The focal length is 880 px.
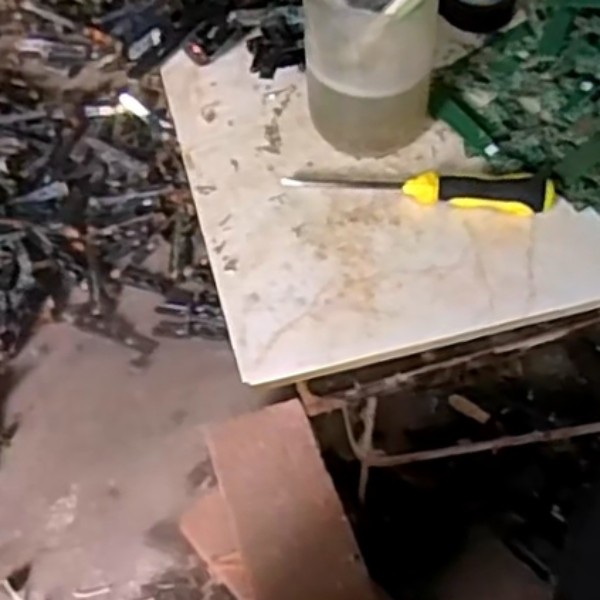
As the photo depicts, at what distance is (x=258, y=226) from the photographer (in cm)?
51.5

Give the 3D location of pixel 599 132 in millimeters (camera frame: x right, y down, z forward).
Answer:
(180, -101, 531)

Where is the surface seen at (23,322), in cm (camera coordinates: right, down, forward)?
(-30.0, 2.5, 96.8)

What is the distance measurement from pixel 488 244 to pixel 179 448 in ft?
1.62

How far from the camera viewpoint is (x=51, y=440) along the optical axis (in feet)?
3.01

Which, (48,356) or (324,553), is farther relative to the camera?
(48,356)

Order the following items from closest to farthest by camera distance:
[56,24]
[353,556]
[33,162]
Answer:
[353,556] < [33,162] < [56,24]

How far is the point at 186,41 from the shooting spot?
59.3cm

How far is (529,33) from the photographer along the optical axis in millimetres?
590

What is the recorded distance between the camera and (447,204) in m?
0.52

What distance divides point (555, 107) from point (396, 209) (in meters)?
0.12

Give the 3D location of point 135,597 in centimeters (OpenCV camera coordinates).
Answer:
(-15.4, 28.0, 82.3)

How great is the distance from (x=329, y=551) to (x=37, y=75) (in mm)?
760

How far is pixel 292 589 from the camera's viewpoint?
0.74 metres

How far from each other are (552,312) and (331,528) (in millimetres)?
358

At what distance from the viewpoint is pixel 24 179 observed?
1.07 meters

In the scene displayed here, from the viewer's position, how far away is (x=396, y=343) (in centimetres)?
46.7

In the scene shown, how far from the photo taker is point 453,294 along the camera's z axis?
1.595 feet

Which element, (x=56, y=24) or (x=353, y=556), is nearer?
(x=353, y=556)

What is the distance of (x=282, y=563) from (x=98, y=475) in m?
0.25

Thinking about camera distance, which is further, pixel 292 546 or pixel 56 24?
pixel 56 24

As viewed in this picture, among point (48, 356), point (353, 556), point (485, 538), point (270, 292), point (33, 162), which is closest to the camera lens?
point (270, 292)

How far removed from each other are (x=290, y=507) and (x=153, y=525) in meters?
0.16
